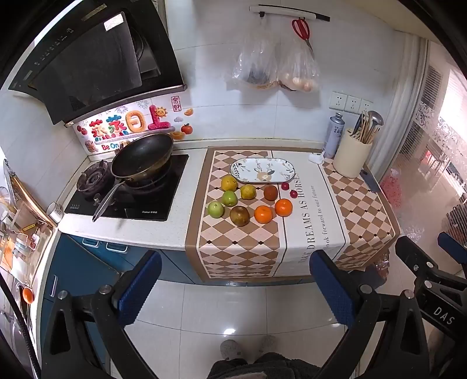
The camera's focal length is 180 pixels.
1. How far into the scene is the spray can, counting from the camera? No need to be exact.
70 cm
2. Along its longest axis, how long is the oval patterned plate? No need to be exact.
28 cm
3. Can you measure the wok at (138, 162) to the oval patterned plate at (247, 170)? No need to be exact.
52 cm
